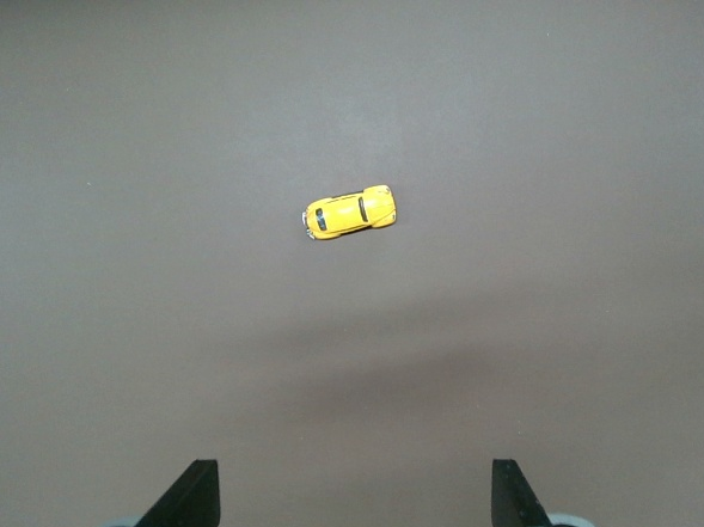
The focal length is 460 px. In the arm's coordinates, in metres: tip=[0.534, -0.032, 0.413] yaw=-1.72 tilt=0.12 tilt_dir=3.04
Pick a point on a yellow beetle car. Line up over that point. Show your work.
Yellow beetle car: at (330, 218)
Spot straight below the gripper: (375, 273)
Error right in the picture: about -0.050 m
Error up in the picture: about 0.071 m
Picture right, in the arm's axes = (cos(yaw), sin(yaw)) = (cos(-1.72), sin(-1.72)) = (-0.149, -0.989)
Picture up, in the arm's axes = (-sin(yaw), cos(yaw)) = (0.989, -0.149)
Move = error right * picture right + error up * picture up = -0.050 * (-0.149, -0.989) + 0.071 * (0.989, -0.149) = (0.078, 0.039) m
Target = tip + move = (0.534, -0.032) + (0.078, 0.039) = (0.612, 0.007) m
Length of the move = sqrt(0.078^2 + 0.039^2) = 0.087 m
Lined up before the move (within 0.02 m)? 0.087 >= 0.02, so no
